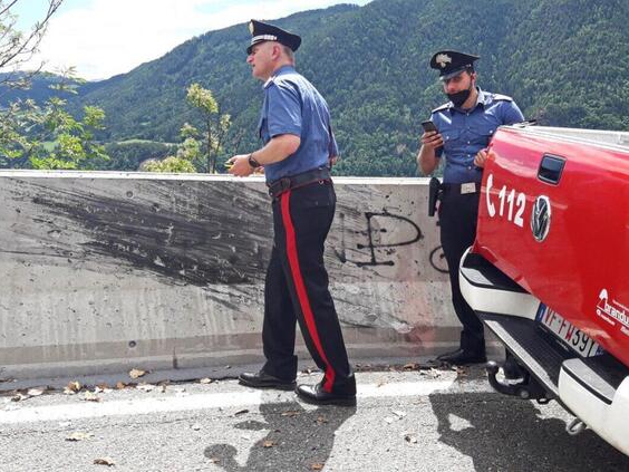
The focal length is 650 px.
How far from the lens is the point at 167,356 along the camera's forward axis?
3.87 m

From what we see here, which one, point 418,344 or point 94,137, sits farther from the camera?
point 94,137

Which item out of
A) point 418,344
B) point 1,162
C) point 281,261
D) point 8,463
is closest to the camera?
point 8,463

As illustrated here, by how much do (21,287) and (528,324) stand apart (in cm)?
276

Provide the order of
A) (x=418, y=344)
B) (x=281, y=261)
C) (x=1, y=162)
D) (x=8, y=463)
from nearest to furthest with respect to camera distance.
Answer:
(x=8, y=463) → (x=281, y=261) → (x=418, y=344) → (x=1, y=162)

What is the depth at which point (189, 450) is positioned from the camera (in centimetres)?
288

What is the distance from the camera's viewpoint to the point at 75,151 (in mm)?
19534

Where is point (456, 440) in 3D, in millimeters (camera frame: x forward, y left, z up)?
(3040, -668, -959)

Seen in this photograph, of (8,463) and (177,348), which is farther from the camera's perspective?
(177,348)

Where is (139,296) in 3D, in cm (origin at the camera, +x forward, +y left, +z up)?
(386, 104, -36)

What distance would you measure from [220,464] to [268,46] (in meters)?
2.10

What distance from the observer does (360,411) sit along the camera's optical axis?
132 inches

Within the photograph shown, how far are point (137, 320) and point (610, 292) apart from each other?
2670 mm

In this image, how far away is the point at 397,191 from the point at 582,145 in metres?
1.84

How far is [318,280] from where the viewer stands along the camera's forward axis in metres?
3.45

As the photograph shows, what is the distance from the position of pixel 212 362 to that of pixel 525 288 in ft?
6.49

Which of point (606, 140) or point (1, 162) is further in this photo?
point (1, 162)

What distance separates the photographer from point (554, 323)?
2.72 meters

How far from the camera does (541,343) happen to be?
2.80 metres

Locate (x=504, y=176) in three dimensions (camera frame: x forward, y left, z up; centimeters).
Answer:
(306, -90, 28)

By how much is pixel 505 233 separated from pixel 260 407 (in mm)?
1519

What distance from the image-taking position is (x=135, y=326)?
383 centimetres

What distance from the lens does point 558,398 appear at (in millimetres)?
2433
